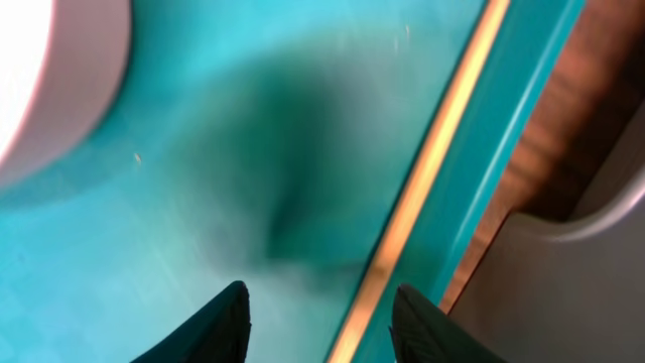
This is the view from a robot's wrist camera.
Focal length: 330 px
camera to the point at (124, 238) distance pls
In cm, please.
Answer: Its depth is about 10.8 centimeters.
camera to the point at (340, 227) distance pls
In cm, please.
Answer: Its depth is about 11.0 centimeters.
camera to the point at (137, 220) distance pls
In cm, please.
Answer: Its depth is about 10.7 centimeters.
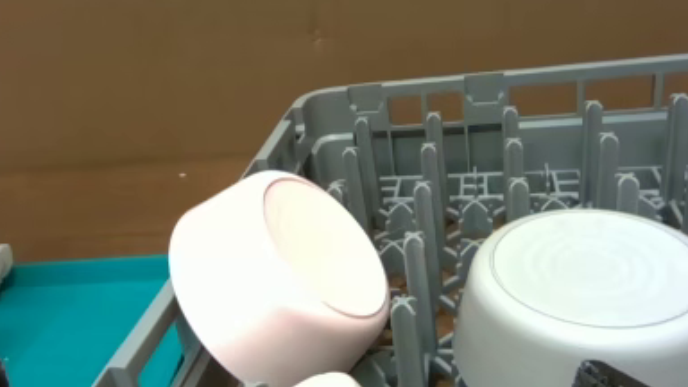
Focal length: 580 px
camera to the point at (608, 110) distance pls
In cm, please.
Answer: Its depth is about 47.1 centimeters.
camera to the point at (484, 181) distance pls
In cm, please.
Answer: Its depth is about 47.6 centimeters.
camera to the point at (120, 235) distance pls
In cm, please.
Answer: Its depth is about 53.6 centimeters.
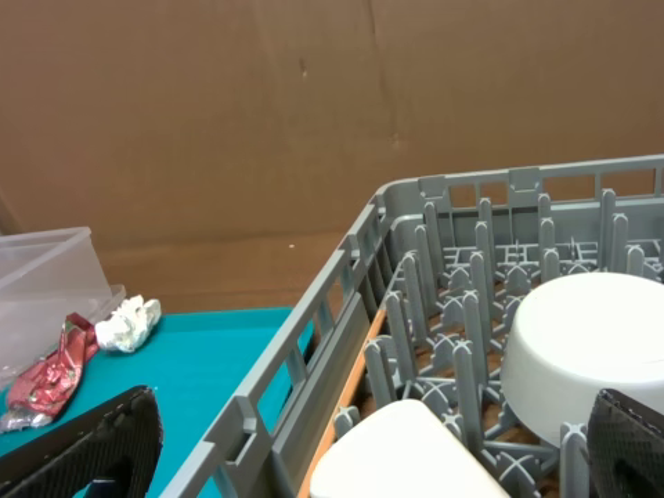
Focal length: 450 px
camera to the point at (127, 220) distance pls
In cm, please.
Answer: Its depth is about 80.4 centimeters.
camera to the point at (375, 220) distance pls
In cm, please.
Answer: Its depth is about 44.4 centimeters.
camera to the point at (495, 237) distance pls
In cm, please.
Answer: Its depth is about 47.7 centimeters.
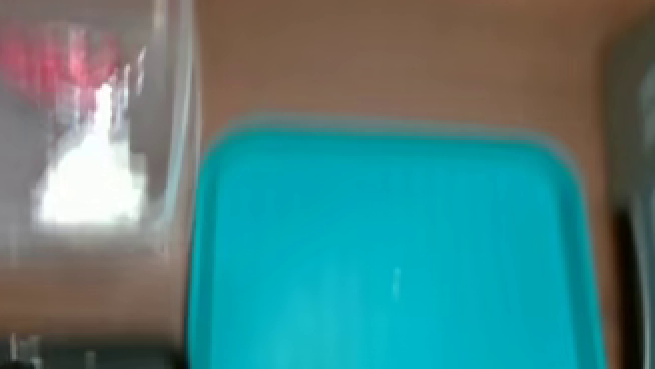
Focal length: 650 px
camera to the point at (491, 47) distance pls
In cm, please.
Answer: Its depth is about 56.8 centimeters.
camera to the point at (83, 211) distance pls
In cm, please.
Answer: Its depth is about 45.1 centimeters.
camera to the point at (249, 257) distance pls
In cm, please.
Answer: Its depth is about 47.1 centimeters.
